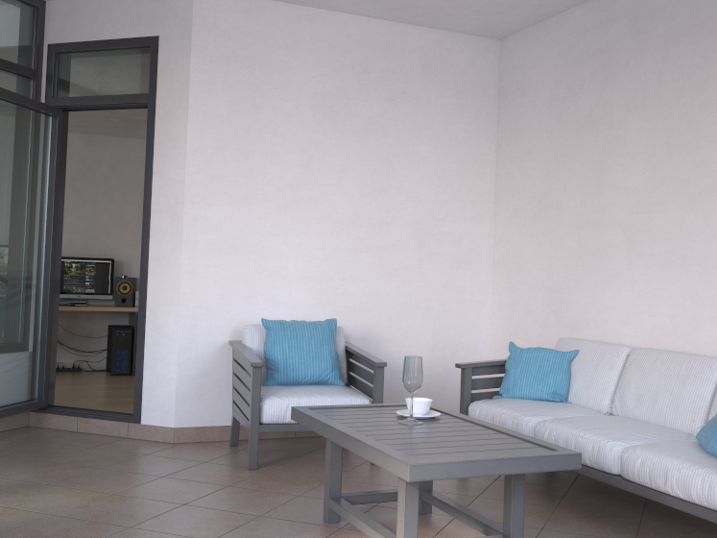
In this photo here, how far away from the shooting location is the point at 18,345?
18.2ft

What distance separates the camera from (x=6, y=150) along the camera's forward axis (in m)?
5.33

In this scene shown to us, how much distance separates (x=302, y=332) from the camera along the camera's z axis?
5.28 meters

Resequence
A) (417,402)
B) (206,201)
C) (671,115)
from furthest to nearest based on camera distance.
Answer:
1. (206,201)
2. (671,115)
3. (417,402)

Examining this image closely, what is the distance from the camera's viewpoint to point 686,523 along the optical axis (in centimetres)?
394

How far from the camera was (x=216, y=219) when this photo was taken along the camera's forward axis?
5.51 metres

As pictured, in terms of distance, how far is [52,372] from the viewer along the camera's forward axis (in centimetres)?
597

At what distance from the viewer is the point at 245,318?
5.59 m

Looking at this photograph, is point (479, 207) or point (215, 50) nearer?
point (215, 50)

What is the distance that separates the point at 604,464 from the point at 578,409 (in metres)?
0.81

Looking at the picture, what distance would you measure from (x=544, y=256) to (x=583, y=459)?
200 centimetres

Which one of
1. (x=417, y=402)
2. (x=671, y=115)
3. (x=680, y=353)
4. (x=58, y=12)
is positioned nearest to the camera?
(x=417, y=402)

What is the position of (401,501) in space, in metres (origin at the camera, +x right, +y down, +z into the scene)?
(0.16, 0.84, 3.11)

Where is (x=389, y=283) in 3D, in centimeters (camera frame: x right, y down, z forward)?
(22, 10, 598)

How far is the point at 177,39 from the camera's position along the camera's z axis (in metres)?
5.48

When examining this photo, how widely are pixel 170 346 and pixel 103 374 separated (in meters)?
4.50

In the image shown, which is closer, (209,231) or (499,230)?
(209,231)

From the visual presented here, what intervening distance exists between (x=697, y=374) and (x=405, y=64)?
305cm

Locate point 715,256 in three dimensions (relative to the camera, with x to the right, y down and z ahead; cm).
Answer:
(183, -6, 430)

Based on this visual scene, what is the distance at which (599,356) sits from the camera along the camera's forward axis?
4.78 meters

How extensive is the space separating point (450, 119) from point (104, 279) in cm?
520

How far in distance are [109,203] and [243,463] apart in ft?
19.0

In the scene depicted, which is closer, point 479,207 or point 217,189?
point 217,189
